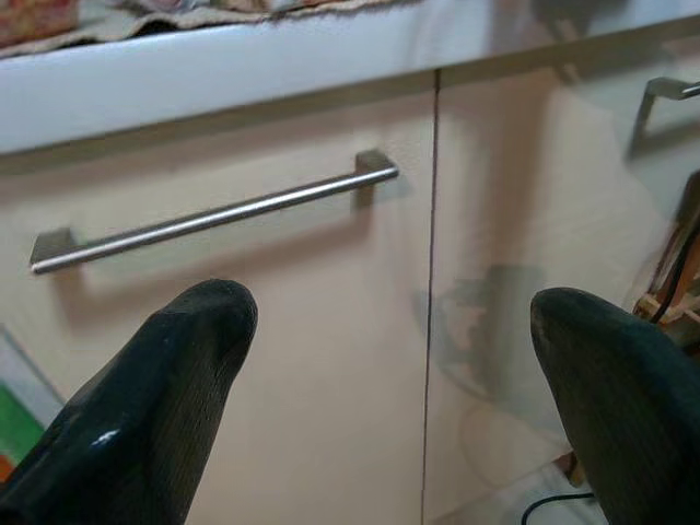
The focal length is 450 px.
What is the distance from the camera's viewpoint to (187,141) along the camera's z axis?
0.226 meters

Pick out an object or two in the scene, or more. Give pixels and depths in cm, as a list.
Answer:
- drawer handle [213,224]: 23.8 cm

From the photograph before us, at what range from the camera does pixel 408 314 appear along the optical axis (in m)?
0.384

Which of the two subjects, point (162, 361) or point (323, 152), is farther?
point (323, 152)

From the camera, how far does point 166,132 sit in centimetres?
22.0

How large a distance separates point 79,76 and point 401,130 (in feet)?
0.564

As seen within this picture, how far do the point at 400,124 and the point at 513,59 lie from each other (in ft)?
0.275

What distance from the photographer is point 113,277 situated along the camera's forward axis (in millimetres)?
254

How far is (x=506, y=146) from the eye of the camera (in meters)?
0.319

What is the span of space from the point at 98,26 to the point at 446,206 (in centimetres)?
23.5

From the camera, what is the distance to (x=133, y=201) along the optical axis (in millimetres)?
233

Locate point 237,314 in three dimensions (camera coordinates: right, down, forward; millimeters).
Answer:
(-23, 10, 89)

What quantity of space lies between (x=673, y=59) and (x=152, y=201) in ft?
1.249

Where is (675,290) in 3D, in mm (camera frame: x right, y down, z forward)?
(350, 26, 481)

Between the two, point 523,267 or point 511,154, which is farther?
point 523,267

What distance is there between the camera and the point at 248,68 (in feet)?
0.682

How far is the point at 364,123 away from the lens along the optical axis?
263 millimetres

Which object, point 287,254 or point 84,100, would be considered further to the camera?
point 287,254
